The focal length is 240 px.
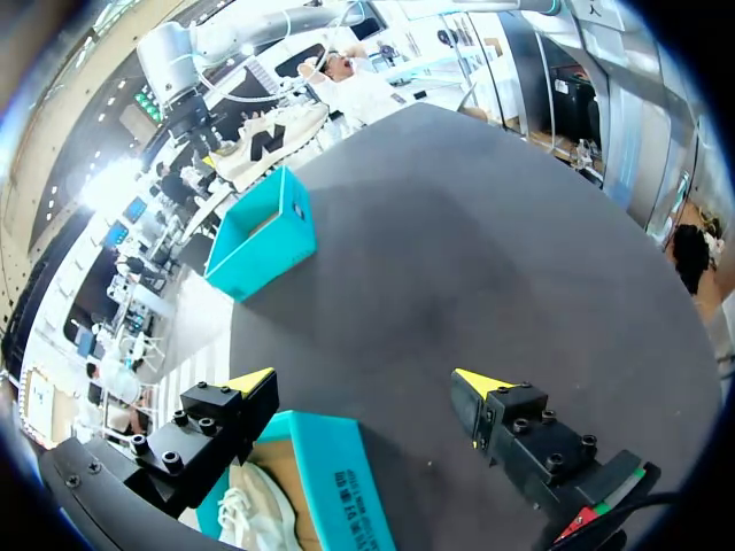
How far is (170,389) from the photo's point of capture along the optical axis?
2.114 m

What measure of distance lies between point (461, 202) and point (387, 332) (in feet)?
1.011

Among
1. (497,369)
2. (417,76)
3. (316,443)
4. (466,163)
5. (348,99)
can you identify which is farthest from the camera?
(417,76)

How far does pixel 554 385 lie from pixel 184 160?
7.220 m

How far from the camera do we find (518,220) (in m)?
0.377

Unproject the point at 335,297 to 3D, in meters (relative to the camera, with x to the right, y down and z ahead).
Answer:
(-0.059, 0.034, 0.487)

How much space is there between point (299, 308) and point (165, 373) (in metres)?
3.467

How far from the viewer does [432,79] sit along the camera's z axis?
339.3 centimetres

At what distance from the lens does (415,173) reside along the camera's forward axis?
1.937ft

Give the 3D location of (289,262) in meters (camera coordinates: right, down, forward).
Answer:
(-0.194, -0.049, 0.604)

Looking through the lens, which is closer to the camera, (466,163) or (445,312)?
(445,312)

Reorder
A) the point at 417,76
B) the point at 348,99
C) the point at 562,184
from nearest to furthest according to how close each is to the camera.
the point at 562,184
the point at 348,99
the point at 417,76

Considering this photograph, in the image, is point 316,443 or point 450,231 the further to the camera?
point 450,231

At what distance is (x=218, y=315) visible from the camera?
2.250 m

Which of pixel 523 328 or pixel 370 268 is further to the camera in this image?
pixel 370 268

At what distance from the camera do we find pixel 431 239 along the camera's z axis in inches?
17.82

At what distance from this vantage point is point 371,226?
552mm

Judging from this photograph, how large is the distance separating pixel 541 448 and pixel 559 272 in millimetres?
372

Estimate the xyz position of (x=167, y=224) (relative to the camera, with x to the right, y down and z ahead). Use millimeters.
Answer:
(-4976, -1426, 4473)

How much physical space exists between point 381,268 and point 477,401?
0.402 meters

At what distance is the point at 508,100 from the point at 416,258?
2028mm

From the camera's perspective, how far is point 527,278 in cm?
32.2

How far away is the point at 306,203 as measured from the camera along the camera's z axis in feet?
2.379
